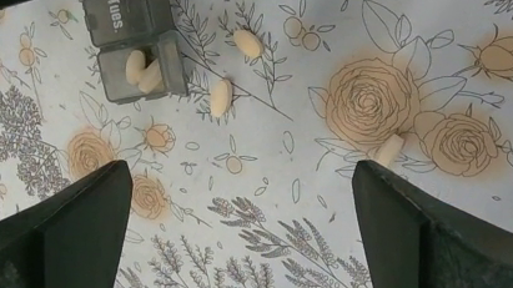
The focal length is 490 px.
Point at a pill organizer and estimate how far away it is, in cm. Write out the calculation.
Location: (127, 5)
Opposite edges: (90, 34), (172, 16)
Span in the image = √((172 - 90)² + (34 - 16)²) = 84 px
True span ≈ 4.2 cm
Depth = focal length · true span / span in the image = 490 · 4.2 / 84 = 24.5 cm
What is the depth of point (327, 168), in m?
0.231
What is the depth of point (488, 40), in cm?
18.9
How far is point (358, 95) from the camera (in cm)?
21.7
